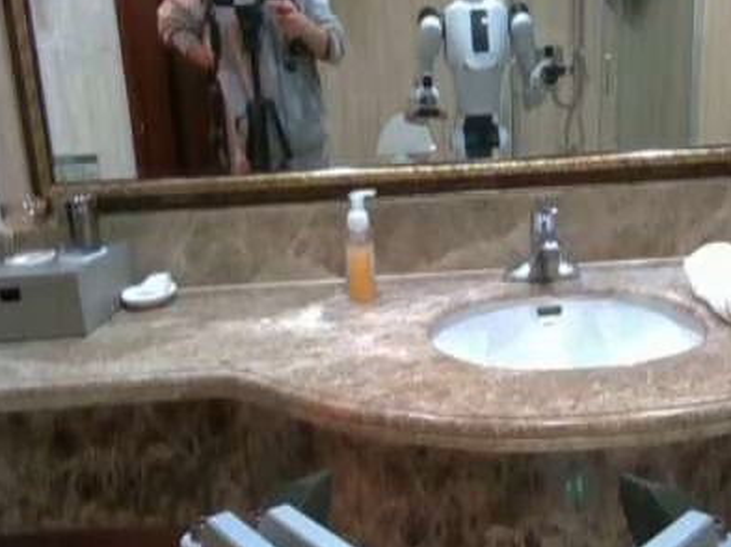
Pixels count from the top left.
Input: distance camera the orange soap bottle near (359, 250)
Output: About 93.3 centimeters
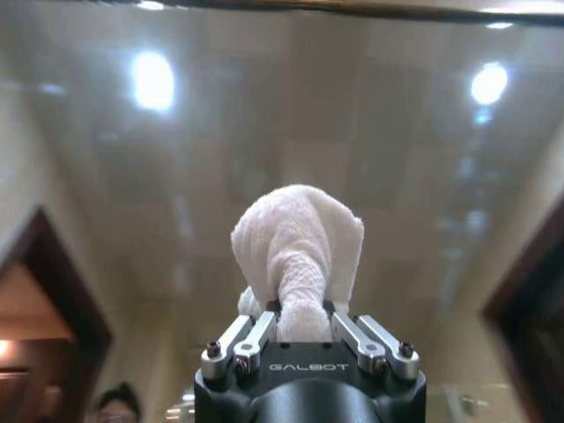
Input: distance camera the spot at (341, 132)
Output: About 110.5 centimeters
